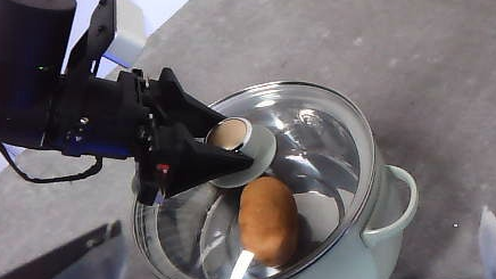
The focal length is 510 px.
A bar sliding in from the left side of the image would reach which one last, the lid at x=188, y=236 or the orange-brown potato?
Answer:
the orange-brown potato
From the camera's view, a person staring at the orange-brown potato hears 'look at the lid'. Which way do they turn, left or right?
Answer:
left
